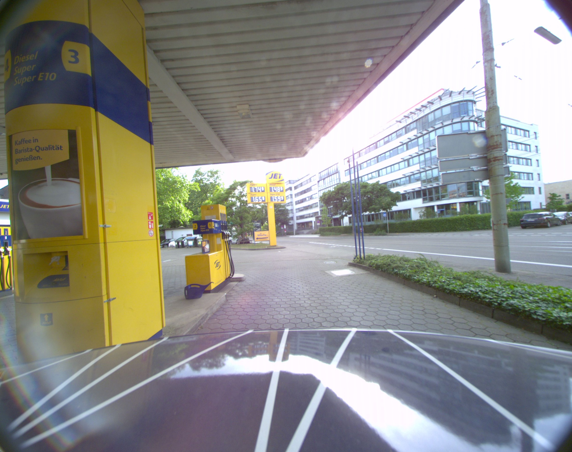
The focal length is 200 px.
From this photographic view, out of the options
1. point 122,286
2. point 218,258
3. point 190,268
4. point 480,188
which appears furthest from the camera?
point 480,188

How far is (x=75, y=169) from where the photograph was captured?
182 cm

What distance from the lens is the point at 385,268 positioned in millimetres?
6207

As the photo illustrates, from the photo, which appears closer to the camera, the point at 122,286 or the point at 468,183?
the point at 122,286

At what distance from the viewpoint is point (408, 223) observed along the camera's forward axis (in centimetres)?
2953

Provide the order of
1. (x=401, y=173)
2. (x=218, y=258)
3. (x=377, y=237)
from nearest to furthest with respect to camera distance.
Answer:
(x=218, y=258), (x=377, y=237), (x=401, y=173)

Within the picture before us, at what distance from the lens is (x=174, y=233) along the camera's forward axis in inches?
1413

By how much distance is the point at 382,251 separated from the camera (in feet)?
45.0

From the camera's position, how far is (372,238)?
25949 mm

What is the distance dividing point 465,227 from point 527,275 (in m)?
22.5

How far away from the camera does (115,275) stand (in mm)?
2118

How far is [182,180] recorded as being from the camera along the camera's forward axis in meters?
35.2

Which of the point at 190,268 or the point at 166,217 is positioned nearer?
the point at 190,268

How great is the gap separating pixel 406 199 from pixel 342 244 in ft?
97.8

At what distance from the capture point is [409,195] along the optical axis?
1641 inches

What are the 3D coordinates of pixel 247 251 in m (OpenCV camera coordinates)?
(-3.66, 2.19, 18.58)

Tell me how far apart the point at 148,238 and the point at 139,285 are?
0.57m

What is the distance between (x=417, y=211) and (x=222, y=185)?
170ft

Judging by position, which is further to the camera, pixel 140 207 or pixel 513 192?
pixel 513 192

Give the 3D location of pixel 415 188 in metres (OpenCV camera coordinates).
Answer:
(23.07, -7.11, 36.20)

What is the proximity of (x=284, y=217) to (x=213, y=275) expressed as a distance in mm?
58400

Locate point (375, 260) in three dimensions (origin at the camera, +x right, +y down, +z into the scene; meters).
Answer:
(3.46, 1.28, 7.86)

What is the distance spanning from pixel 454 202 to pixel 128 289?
40492 millimetres
